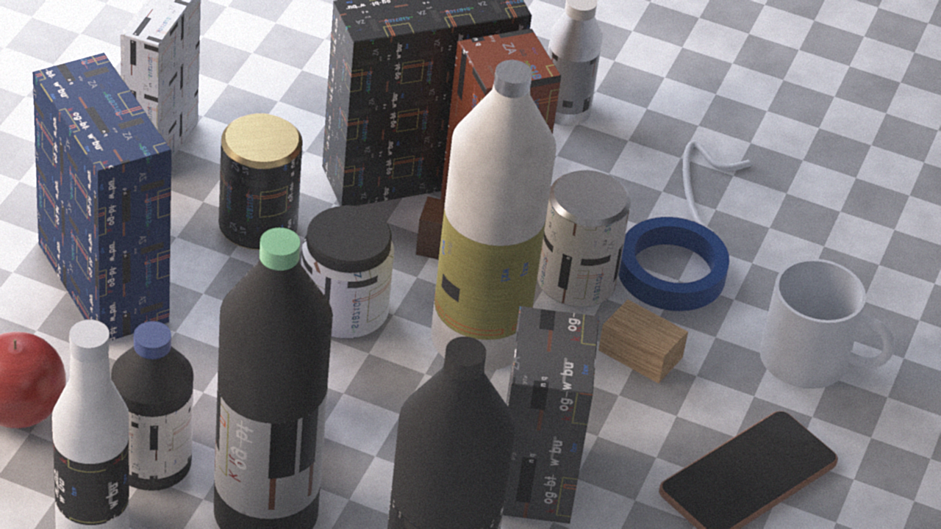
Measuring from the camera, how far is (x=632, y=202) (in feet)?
8.23

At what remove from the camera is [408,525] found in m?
2.00

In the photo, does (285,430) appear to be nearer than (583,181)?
Yes

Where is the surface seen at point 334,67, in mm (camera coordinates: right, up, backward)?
(-125, 181, -2399)

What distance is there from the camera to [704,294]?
2402 mm

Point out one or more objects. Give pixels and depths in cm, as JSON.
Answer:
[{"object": "bottle", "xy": [575, 60], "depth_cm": 252.3}]

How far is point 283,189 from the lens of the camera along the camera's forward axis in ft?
7.76

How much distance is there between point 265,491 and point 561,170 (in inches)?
22.27

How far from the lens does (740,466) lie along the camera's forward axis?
2263mm

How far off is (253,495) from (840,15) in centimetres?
96.1

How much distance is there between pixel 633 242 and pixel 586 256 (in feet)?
0.32

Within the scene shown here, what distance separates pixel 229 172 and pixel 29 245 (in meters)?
0.20

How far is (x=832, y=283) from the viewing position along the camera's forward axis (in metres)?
2.36

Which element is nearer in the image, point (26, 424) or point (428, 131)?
point (26, 424)

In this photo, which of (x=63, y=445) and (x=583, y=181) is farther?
(x=583, y=181)

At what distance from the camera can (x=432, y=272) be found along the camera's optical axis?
241.4 centimetres

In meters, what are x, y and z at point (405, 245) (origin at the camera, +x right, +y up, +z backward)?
(-0.061, 0.017, -2.437)

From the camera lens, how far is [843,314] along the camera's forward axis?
2.37 metres
